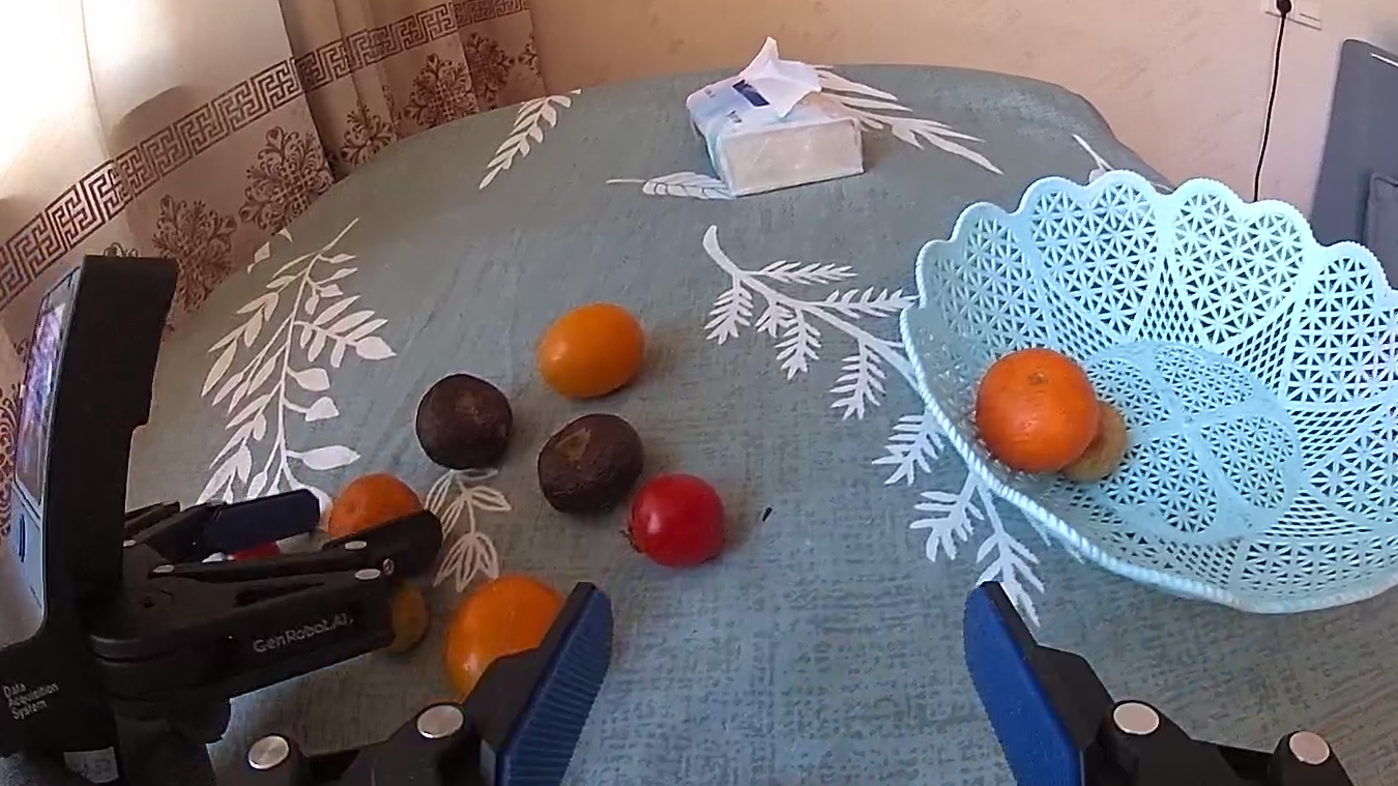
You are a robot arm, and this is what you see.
Nudge the red tomato at [676, 518] a little leftward in the picture: are the orange fruit at [1034, 410] and the red tomato at [676, 518] then closer together or further apart? Return JSON.
Answer:
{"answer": "further apart"}
If the small brown fruit at [590, 461] were pulled directly toward the orange fruit at [1034, 410], would it move to the right or left in the image? Return JSON.
Answer:
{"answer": "right"}
